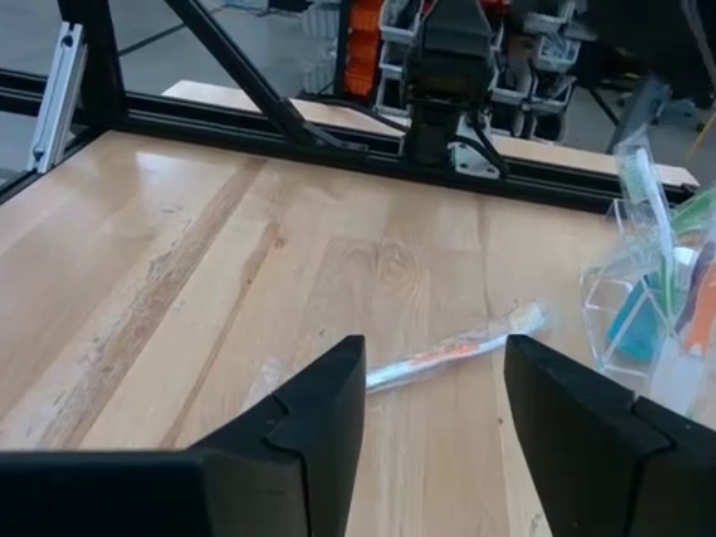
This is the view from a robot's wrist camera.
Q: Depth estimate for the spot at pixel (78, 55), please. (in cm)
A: Approximately 49.3 centimetres.
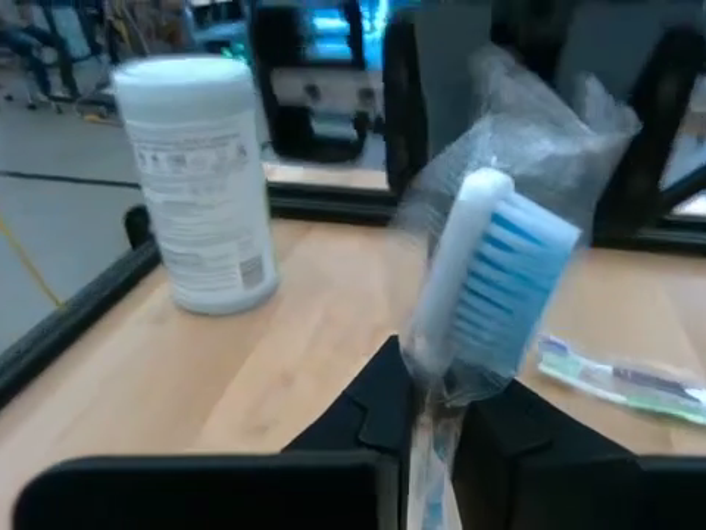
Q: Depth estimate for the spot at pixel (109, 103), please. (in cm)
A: Approximately 385.9 centimetres.
